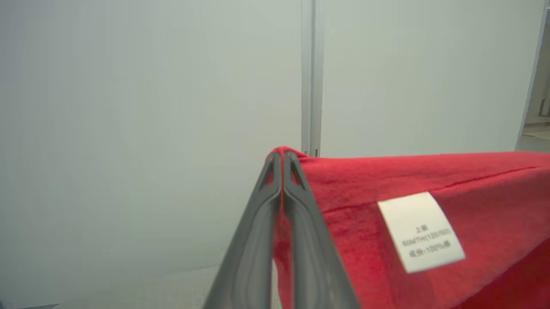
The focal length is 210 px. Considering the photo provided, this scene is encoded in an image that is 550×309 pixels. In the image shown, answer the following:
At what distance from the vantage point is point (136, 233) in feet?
1.99

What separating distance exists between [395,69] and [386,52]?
2.58 inches

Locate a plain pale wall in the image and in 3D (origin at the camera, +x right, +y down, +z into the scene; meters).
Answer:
(129,129), at (-0.383, -0.050, 0.545)

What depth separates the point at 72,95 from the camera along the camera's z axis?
49.9 centimetres

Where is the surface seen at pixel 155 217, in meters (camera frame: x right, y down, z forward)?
(-0.351, 0.204, 0.608)

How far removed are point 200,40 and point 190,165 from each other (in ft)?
1.11

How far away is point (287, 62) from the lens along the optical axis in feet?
1.97

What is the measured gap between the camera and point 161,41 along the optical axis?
520 mm

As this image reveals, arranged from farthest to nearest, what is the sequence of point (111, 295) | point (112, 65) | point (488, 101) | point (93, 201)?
point (488, 101), point (93, 201), point (112, 65), point (111, 295)

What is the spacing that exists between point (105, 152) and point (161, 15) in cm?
38.4

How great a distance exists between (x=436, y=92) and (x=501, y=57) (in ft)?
1.10

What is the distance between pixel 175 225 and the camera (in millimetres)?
626

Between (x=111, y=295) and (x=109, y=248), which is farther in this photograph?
(x=109, y=248)

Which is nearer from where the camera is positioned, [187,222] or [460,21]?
[187,222]

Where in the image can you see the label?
[421,232]

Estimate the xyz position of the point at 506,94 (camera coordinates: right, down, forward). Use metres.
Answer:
(0.941, -0.222, 0.805)

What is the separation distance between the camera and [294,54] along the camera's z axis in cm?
60.0

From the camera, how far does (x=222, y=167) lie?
620mm

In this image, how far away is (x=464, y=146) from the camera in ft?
2.68
